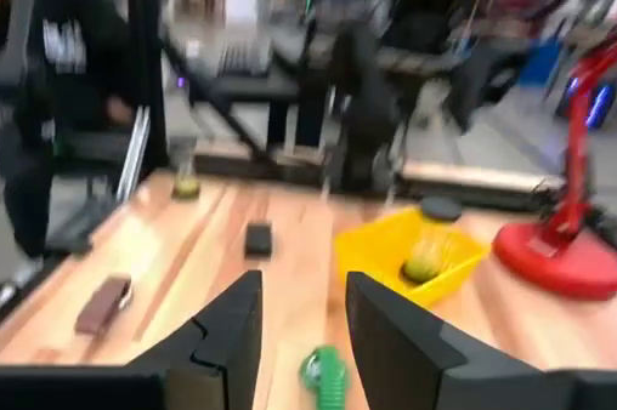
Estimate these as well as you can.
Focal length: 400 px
Query: Is the separation between the yellow basket @ (373, 248) and the tool tip below 30 centimetres?
Result: No
